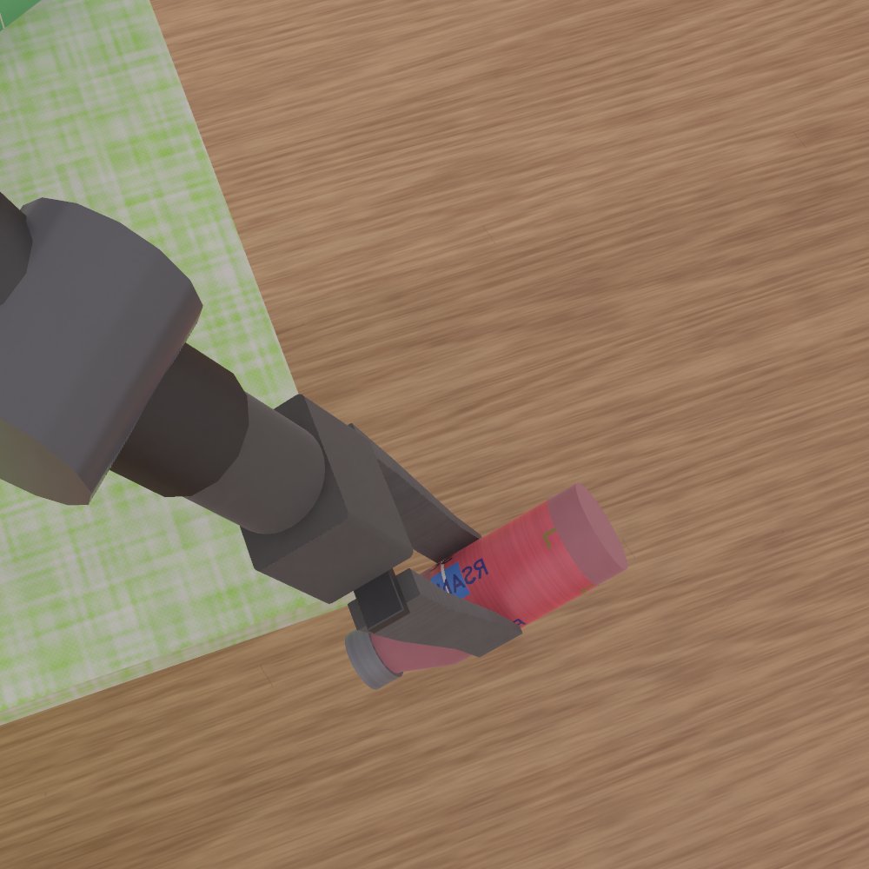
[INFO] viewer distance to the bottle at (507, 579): 70.3 centimeters.
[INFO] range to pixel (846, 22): 188.0 centimeters.
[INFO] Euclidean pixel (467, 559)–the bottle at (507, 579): 2.3 centimeters.
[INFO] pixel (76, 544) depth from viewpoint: 82.7 centimeters.
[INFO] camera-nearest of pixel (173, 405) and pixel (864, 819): Pixel (173, 405).
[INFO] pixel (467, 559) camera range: 71.5 centimeters.
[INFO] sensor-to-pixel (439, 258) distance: 171.9 centimeters.
